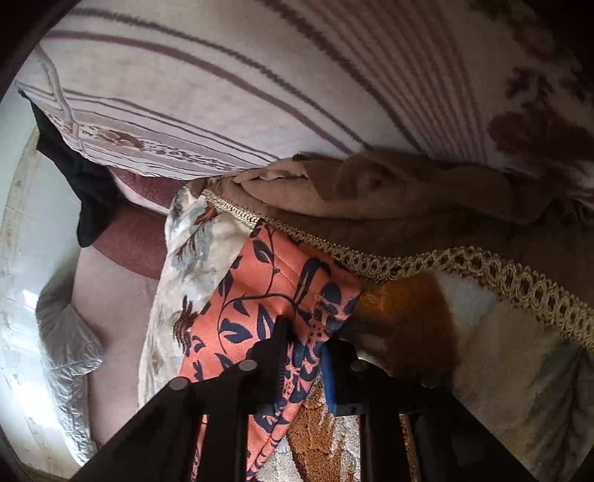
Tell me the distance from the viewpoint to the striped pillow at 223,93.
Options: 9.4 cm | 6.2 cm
6.2 cm
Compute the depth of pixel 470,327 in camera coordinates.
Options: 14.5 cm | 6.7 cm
6.7 cm
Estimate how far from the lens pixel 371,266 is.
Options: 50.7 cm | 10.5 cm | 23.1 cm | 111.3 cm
10.5 cm
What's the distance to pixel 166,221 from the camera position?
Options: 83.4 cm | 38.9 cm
38.9 cm
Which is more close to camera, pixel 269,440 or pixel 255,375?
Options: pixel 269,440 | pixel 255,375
pixel 255,375
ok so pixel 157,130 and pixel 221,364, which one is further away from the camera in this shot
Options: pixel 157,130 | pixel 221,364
pixel 221,364
